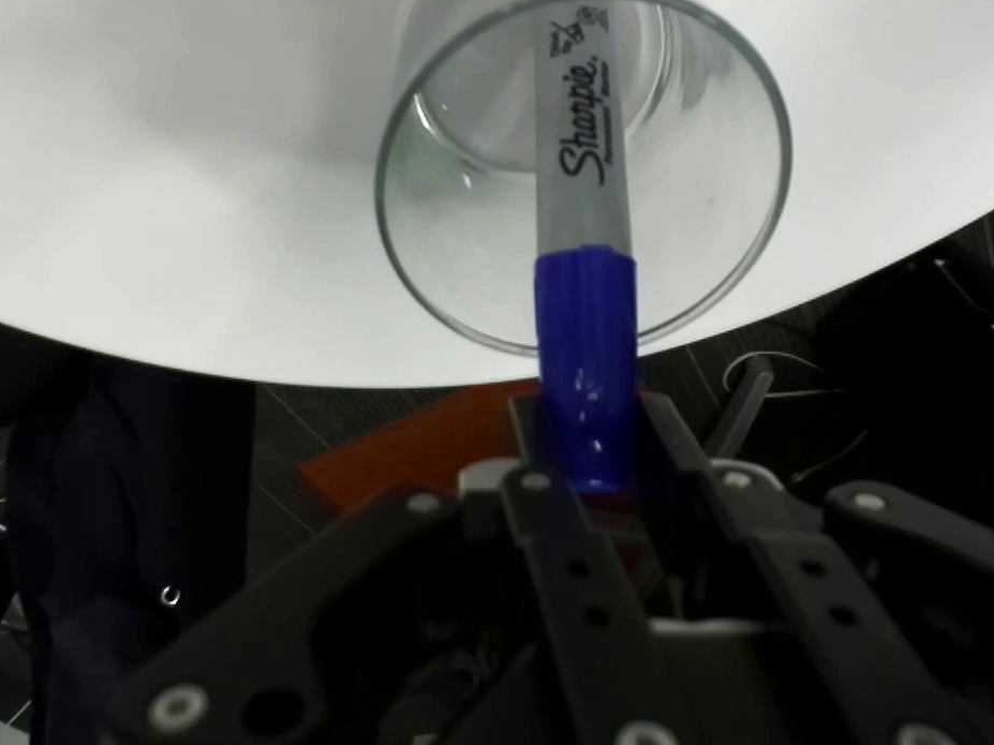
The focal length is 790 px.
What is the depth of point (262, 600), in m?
0.098
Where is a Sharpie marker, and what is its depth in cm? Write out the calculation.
Position in the image: (583, 269)
Opposite edges: (538, 247), (631, 247)
Span in pixels = 631 - 538 = 93 px
Actual span ~ 1.9 cm
Depth = focal length * actual span / span in pixels = 790 * 1.9 / 93 = 16.1 cm
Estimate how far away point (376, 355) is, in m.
0.301
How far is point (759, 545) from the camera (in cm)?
10.2
